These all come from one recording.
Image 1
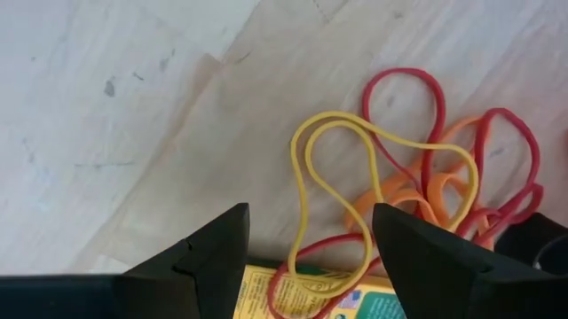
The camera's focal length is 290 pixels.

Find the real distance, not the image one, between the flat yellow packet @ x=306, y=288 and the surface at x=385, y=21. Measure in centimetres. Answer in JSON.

{"value_cm": 11.0}

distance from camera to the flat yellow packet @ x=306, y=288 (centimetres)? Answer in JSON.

{"value_cm": 12.1}

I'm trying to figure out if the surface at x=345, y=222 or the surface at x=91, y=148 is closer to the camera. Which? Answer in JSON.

{"value": "surface at x=91, y=148"}

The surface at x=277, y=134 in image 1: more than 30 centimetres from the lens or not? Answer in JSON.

{"value": false}

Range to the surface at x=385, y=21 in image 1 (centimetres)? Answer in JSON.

{"value_cm": 10.6}

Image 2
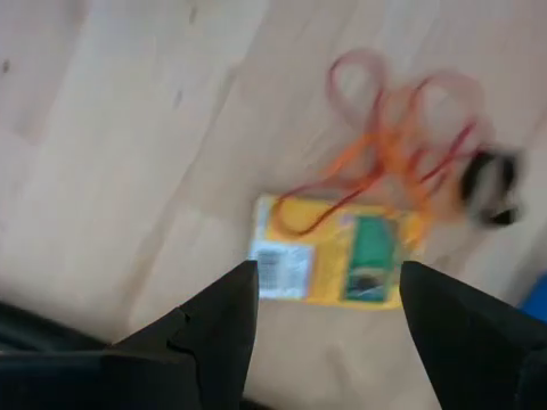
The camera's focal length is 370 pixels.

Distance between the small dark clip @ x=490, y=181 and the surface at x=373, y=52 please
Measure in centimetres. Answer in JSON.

{"value_cm": 11.5}

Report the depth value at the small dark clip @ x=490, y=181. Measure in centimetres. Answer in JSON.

{"value_cm": 23.7}

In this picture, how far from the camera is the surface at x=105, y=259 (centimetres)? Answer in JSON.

{"value_cm": 25.3}

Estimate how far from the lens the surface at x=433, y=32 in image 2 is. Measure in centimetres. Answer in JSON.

{"value_cm": 21.9}

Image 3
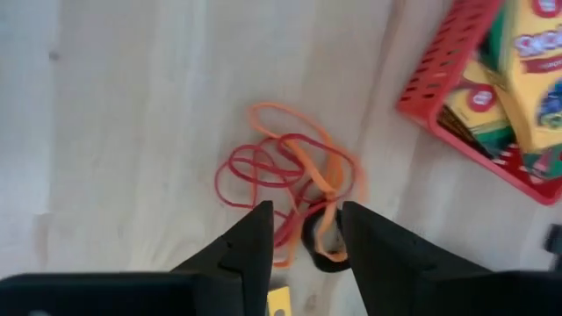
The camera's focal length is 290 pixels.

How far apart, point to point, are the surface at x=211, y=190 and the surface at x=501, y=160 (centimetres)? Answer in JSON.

{"value_cm": 18.4}

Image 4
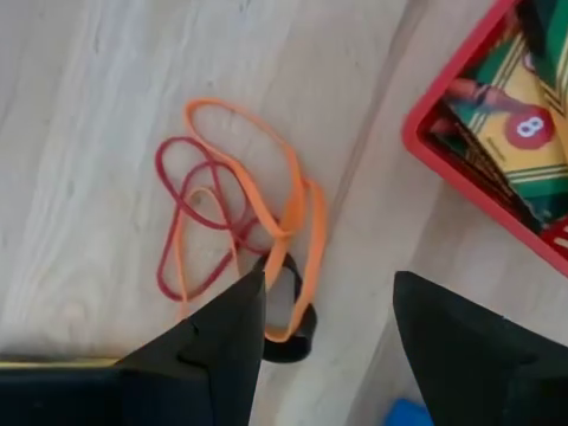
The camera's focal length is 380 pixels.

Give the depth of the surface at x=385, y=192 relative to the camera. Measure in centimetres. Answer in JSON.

{"value_cm": 18.2}

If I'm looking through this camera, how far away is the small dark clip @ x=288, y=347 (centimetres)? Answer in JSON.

{"value_cm": 18.3}

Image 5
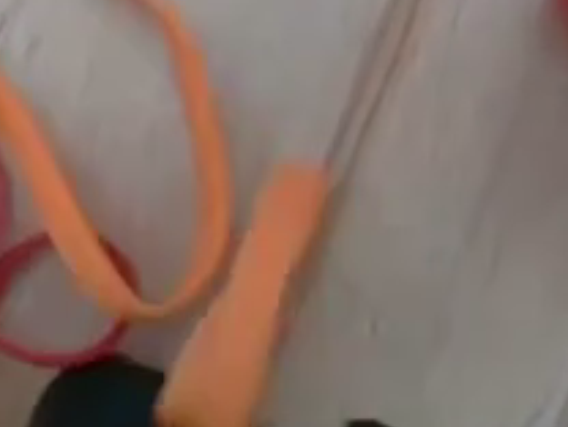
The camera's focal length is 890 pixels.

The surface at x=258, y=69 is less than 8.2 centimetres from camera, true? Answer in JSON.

{"value": false}

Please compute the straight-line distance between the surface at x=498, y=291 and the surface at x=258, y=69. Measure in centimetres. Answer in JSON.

{"value_cm": 4.6}

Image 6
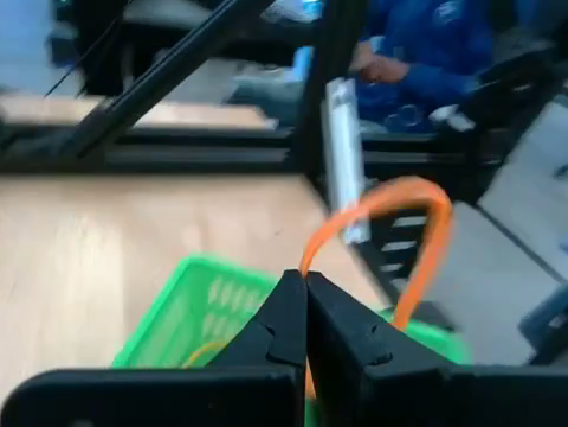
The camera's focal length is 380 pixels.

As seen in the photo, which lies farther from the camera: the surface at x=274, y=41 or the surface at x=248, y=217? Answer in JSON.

{"value": "surface at x=274, y=41"}

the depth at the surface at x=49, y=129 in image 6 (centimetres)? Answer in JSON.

{"value_cm": 33.9}

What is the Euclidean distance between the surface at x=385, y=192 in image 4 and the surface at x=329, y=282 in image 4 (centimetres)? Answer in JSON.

{"value_cm": 5.2}

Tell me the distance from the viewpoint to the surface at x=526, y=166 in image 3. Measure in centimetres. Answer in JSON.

{"value_cm": 16.7}

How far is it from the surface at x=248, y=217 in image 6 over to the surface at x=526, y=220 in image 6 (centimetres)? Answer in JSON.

{"value_cm": 233.8}

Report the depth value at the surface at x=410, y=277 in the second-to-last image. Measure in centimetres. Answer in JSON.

{"value_cm": 12.7}

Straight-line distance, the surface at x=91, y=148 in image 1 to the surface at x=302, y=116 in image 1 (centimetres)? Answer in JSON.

{"value_cm": 7.7}

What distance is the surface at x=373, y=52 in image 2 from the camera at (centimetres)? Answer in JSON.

{"value_cm": 22.2}

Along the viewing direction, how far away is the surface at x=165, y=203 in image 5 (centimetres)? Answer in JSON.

{"value_cm": 12.0}

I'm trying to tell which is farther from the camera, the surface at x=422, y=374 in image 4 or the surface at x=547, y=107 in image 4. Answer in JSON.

{"value": "surface at x=547, y=107 in image 4"}

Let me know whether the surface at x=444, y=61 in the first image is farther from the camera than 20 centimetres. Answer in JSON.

{"value": false}

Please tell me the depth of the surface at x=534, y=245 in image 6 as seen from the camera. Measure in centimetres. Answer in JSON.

{"value_cm": 201.0}

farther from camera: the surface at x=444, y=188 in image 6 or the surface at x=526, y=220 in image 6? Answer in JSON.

{"value": "surface at x=526, y=220 in image 6"}

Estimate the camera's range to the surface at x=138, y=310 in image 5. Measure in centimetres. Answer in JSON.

{"value_cm": 11.2}

